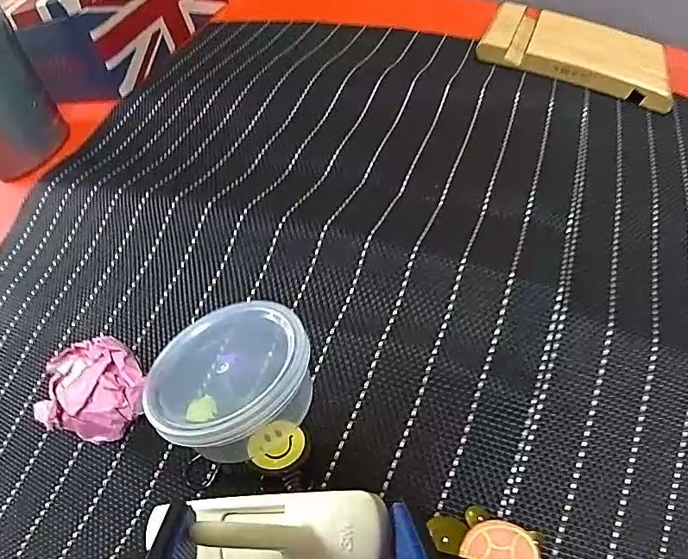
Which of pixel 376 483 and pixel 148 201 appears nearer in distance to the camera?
pixel 376 483

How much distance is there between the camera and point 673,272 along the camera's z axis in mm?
208

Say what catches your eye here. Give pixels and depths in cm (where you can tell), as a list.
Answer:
- cream plastic holder (289, 541): 11.1 cm
- crumpled pink paper ball (95, 390): 17.1 cm
- orange turtle charm (501, 545): 14.0 cm
- clear lidded tub (229, 377)
- smiley charm (276, 446): 16.6 cm

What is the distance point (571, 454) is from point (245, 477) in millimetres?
116

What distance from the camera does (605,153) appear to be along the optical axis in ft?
0.844

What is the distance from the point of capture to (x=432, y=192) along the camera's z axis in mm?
248

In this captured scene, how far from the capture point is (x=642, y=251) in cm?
21.6

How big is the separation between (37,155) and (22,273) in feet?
0.352

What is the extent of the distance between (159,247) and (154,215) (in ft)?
0.069

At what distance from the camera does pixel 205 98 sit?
12.88 inches

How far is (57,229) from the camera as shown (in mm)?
268

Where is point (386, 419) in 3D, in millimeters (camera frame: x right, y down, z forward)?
(15, 49, 182)

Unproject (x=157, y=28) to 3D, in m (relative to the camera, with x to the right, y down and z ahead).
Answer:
(-0.135, -0.201, 0.361)

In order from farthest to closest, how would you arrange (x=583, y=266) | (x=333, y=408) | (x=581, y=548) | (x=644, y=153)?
(x=644, y=153)
(x=583, y=266)
(x=333, y=408)
(x=581, y=548)

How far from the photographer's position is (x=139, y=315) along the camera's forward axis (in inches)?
8.85

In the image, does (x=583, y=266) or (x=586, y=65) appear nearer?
(x=583, y=266)

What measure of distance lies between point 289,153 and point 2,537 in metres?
0.231

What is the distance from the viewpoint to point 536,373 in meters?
0.184
